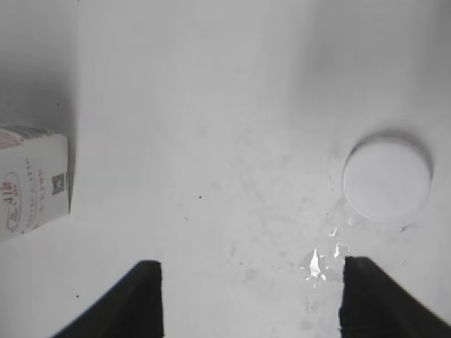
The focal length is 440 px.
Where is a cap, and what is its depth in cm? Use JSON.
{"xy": [386, 177], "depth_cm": 20.9}
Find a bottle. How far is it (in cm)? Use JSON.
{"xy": [11, 184], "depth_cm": 22.0}
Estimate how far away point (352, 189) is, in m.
0.214
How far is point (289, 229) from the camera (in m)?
0.237
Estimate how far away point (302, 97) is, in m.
0.214
